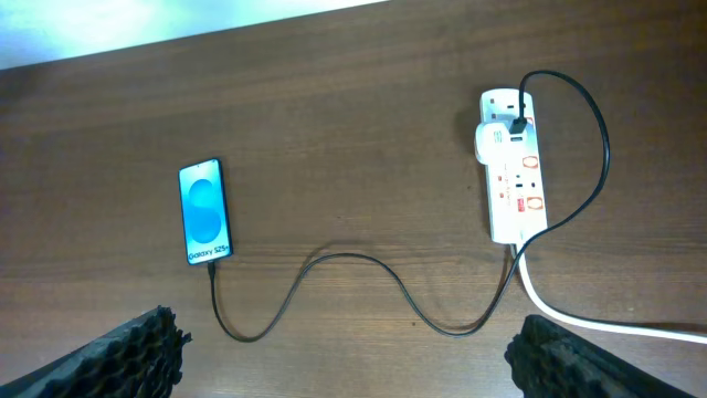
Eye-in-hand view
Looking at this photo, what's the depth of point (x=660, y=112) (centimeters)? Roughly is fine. I'd estimate 47 cm.
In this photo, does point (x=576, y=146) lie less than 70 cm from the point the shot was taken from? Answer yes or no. Yes.
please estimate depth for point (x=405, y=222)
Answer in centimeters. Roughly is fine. Point (x=405, y=222) sits about 50 cm away.
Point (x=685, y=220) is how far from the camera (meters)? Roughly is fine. Depth: 0.44 m.
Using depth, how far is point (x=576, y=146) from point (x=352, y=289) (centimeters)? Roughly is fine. My estimate is 36 cm.
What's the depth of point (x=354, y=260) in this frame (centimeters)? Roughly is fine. Close to 51 cm.
